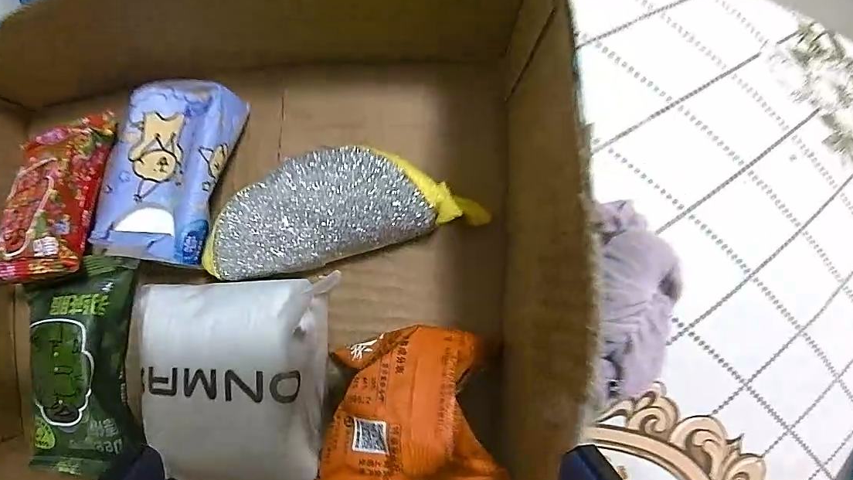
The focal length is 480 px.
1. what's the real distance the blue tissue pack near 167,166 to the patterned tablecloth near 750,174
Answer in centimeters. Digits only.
34.8
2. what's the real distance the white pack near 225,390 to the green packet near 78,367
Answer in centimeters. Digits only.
9.6
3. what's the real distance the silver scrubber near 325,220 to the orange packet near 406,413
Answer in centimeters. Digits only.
9.0
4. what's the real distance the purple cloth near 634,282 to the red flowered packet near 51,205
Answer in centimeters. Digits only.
30.3
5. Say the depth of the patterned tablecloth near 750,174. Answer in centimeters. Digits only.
21.8
